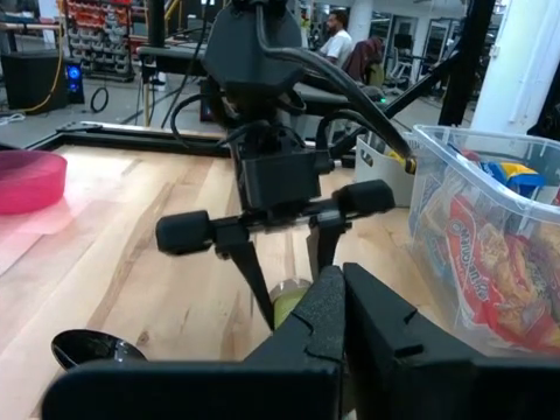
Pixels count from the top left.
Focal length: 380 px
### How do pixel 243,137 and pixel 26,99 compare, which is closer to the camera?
Pixel 243,137.

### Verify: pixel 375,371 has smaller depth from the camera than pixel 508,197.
Yes.

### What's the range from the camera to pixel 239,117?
10.9 inches.

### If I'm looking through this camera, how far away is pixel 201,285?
14.4 inches.

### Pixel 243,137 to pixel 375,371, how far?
8.8 inches.

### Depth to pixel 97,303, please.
13.0 inches.

